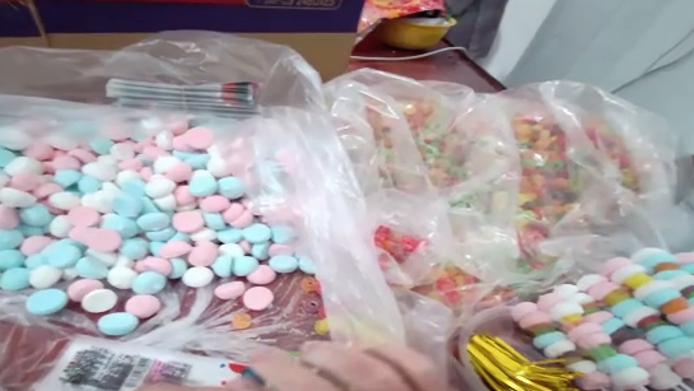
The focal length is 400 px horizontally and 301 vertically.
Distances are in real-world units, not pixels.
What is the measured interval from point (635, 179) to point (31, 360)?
643 mm

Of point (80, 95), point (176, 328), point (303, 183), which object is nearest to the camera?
point (176, 328)

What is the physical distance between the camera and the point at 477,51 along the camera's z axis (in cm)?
193.1

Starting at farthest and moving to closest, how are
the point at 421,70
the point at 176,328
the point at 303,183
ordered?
the point at 421,70 > the point at 303,183 > the point at 176,328

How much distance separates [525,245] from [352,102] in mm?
276

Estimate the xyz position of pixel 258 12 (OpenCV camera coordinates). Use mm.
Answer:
(-115, -301, 552)

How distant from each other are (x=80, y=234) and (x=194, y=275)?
0.336 ft

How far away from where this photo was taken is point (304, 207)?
33.3 cm

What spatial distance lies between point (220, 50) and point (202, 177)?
192mm

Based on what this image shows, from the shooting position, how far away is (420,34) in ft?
3.40

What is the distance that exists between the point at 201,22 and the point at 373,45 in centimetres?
57.6

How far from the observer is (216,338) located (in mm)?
285

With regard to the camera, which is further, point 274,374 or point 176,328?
point 176,328

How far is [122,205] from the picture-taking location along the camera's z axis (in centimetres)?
32.1

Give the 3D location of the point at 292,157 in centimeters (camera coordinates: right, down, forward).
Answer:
(-5.0, -4.4, 36.9)

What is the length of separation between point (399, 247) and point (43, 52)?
1.400 ft

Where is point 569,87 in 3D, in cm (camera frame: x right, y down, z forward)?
(30.8, -19.4, 62.8)

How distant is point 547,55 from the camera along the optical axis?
1.93m

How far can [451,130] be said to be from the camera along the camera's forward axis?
0.56m

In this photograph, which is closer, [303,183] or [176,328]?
[176,328]

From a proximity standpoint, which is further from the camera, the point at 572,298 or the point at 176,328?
the point at 572,298

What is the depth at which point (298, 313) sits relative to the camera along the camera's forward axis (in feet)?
1.07

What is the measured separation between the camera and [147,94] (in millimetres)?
418
